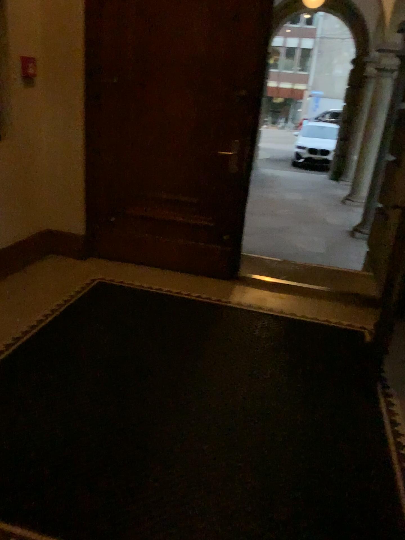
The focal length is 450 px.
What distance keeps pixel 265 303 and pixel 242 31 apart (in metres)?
1.94

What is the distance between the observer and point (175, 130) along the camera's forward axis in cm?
345

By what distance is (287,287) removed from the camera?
11.9 ft

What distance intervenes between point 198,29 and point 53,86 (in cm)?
120

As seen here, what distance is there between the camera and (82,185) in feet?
12.2

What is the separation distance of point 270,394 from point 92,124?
2505mm

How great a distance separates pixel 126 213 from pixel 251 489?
8.34ft

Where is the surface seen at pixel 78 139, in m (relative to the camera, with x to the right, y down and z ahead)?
(-1.00, -1.01, 3.60)

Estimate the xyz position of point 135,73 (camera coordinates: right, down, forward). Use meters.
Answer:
(-0.50, -1.44, 3.37)

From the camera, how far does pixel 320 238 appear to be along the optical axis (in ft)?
16.3

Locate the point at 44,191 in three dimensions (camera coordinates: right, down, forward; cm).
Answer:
(-131, -60, 371)

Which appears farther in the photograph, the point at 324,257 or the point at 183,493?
the point at 324,257

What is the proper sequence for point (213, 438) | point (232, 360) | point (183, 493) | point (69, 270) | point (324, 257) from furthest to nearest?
1. point (324, 257)
2. point (69, 270)
3. point (232, 360)
4. point (213, 438)
5. point (183, 493)

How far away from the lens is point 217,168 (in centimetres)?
346

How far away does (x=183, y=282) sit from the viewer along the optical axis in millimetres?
3586

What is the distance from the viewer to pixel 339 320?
10.5ft

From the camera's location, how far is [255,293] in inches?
138

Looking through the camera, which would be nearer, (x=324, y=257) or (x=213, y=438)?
(x=213, y=438)

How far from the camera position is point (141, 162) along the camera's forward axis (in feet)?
11.8

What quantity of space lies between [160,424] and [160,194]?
2078mm

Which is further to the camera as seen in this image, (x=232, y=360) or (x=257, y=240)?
(x=257, y=240)

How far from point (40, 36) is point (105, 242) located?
165 centimetres

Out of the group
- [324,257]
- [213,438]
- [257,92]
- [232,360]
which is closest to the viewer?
[213,438]
